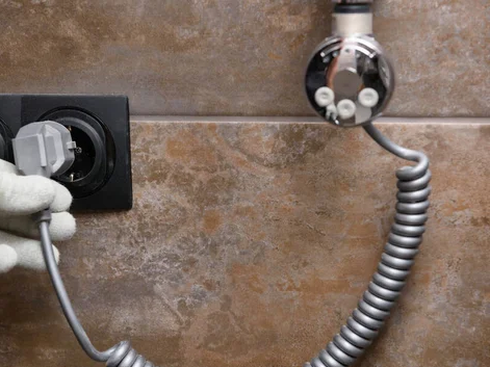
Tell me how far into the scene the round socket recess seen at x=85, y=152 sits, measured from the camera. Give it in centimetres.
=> ~73.6 cm
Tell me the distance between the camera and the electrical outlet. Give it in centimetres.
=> ~73.5 cm
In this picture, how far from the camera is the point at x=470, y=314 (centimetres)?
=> ~73.5 cm
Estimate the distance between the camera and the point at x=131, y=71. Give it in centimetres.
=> ~73.0 cm
